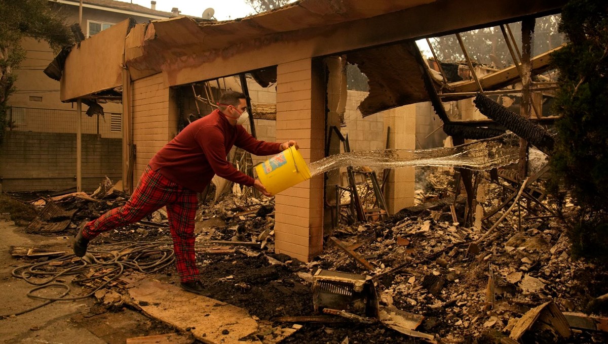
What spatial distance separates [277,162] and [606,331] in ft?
8.81

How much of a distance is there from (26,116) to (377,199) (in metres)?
13.7

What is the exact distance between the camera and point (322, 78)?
191 inches

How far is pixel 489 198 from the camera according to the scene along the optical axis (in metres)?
7.90

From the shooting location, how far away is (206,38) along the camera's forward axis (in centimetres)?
585

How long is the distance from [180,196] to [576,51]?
3399 millimetres

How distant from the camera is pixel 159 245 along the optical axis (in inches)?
221

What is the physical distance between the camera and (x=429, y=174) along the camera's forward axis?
1391 centimetres

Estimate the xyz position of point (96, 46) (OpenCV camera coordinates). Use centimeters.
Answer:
(-483, -292, 941)

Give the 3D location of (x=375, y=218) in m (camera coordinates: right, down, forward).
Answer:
(1.21, 0.79, 6.85)

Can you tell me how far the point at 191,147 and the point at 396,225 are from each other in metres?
3.27

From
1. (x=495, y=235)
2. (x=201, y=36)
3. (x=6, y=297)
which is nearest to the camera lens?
(x=6, y=297)

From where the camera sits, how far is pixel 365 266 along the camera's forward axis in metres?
4.52

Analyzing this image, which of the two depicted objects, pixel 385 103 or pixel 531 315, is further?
pixel 385 103

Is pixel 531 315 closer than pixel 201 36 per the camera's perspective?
Yes

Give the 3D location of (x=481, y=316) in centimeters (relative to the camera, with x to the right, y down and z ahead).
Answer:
(138, 113, 315)

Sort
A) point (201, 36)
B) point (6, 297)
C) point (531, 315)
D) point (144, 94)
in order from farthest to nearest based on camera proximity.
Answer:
point (144, 94) > point (201, 36) > point (6, 297) > point (531, 315)

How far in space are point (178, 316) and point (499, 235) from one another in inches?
137

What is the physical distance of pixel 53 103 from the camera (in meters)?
17.2

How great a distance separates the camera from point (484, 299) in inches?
134

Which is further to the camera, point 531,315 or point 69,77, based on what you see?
point 69,77

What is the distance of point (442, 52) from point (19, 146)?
83.6 feet

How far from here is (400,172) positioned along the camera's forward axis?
27.8 ft
